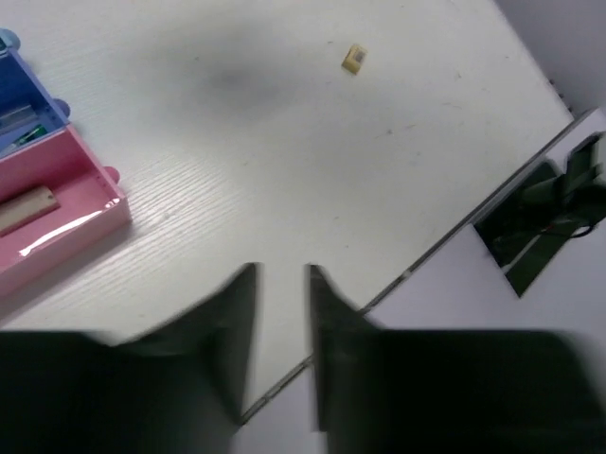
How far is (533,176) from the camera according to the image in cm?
55.1

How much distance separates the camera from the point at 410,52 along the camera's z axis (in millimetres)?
531

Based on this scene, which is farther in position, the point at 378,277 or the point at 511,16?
the point at 511,16

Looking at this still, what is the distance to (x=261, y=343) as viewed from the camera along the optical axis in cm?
37.7

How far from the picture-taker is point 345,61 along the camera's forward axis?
481mm

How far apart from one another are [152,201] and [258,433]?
0.817ft

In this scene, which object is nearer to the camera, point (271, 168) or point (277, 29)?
point (271, 168)

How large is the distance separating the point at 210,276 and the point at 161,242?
5.9 cm

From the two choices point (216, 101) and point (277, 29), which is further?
point (277, 29)

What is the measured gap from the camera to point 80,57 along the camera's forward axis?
376 mm

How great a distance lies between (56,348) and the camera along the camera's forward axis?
3.3cm

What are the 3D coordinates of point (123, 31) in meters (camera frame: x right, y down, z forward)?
(-0.186, -0.215, 0.397)

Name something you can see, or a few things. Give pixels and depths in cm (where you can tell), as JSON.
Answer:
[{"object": "dark blue tray", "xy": [24, 90], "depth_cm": 32.9}, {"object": "pink tray", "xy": [66, 222]}]

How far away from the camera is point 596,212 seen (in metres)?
0.425

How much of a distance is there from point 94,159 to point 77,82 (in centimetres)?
13.8

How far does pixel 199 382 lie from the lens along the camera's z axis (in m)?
0.065

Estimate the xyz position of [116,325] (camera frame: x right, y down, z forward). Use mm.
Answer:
(-164, 87, 338)

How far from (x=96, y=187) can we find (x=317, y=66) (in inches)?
11.83
